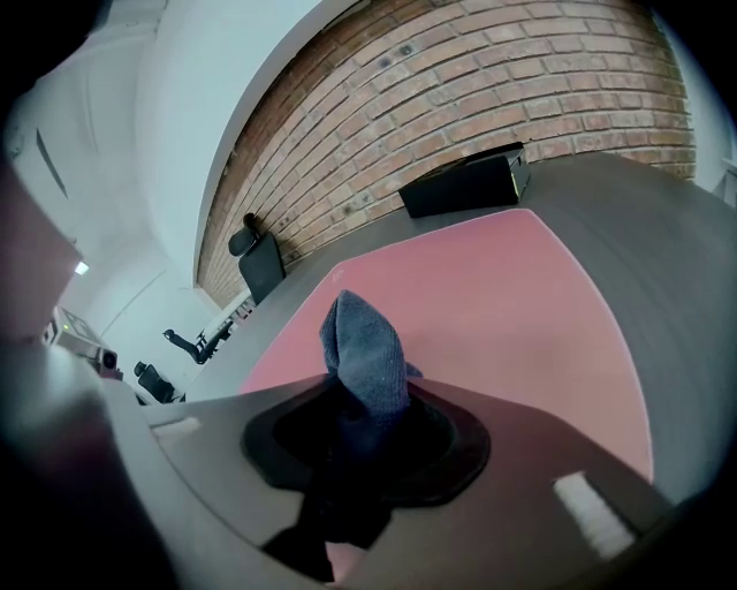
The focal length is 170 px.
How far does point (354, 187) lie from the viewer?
1.940ft

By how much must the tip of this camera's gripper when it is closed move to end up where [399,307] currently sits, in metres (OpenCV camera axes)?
(0.038, -0.034, 0.081)

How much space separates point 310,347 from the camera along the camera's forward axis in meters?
0.213

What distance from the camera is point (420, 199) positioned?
14.26 inches

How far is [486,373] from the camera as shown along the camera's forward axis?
0.298ft

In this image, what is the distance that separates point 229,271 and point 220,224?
63.4 cm

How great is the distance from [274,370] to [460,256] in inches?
11.28

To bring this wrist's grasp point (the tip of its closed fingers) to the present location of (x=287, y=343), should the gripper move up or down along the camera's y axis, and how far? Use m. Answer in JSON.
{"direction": "down", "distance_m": 0.032}

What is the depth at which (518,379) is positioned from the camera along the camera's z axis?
0.077m

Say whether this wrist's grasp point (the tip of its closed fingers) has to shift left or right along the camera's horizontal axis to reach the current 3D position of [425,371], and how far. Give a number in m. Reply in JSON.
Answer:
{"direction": "right", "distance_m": 0.046}

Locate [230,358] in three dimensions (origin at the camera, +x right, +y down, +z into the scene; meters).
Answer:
(-0.337, 0.168, 0.339)

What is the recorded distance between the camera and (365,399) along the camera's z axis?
0.075 metres

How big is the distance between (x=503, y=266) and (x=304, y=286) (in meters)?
0.428

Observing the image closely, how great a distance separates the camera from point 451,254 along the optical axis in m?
0.211

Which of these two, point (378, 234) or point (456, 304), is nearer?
point (456, 304)

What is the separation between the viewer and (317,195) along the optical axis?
66.3 centimetres

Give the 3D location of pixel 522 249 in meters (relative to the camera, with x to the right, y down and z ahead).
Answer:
(0.159, -0.042, 0.148)

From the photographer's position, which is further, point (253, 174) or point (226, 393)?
point (253, 174)

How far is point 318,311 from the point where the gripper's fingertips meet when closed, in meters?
0.193

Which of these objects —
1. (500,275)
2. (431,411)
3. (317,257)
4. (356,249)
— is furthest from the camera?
(317,257)

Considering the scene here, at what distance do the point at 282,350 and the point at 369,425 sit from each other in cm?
21.9

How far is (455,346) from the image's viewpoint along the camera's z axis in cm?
11.8

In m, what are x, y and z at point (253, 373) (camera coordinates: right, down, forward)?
(-0.187, 0.136, 0.233)

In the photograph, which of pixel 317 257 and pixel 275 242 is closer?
pixel 317 257

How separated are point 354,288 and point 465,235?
18.7cm

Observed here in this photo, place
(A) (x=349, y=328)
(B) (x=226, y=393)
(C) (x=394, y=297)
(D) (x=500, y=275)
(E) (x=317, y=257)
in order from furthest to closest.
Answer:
(E) (x=317, y=257)
(B) (x=226, y=393)
(C) (x=394, y=297)
(D) (x=500, y=275)
(A) (x=349, y=328)

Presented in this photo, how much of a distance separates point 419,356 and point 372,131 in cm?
63.4
